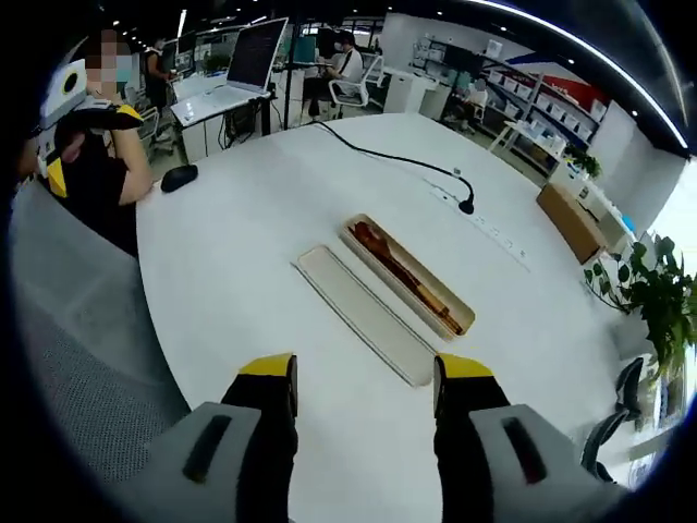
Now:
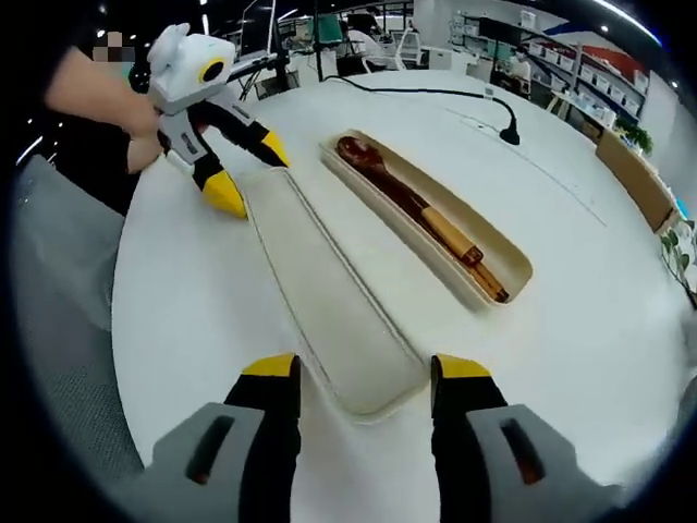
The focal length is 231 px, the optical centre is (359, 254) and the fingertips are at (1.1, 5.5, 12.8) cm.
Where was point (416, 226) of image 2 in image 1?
[414, 296]
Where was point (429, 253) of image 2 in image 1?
[419, 309]
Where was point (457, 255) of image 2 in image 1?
[436, 311]
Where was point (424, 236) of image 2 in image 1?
[416, 300]
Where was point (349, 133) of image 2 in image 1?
[362, 218]
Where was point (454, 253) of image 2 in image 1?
[434, 310]
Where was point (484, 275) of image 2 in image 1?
[449, 320]
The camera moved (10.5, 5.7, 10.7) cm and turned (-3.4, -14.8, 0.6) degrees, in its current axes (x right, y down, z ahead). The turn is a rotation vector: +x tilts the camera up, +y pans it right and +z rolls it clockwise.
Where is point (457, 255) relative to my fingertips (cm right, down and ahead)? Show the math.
Same point in image 1: (436, 311)
Lens distortion: too large to triangulate
Depth by eye ≈ 14.3 cm
Right of the camera ≈ 6.5 cm
Down from the camera ≈ 0.1 cm
From the fingertips = (right, down, depth) - fingertips = (6.5, 0.1, 14.3) - (1.1, 5.5, 12.8) = (5.4, -5.4, 1.5) cm
Between the fingers? no
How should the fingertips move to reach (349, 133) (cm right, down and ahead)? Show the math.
Same point in image 1: (362, 218)
Lens distortion: small
Without the rotation = (362, 218) rotated by (3.4, 14.8, -0.6) degrees = (423, 202)
Parallax in x = 423 - 349 = 74 px
Pixels from centre = 423 - 359 = 64 px
Depth = (focal length * move right - pixels from centre * move ahead) / parallax = (231 * 10.5 - 64 * 10.7) / 74 = (2425.5 - 684.8) / 74 = 1740.7 / 74 = 23.5 cm
Right of the camera ≈ -1.2 cm
Down from the camera ≈ -13.6 cm
From the fingertips = (right, down, depth) - fingertips = (-1.2, -13.6, 23.5) - (1.1, 5.5, 12.8) = (-2.3, -19.1, 10.7) cm
Between the fingers? no
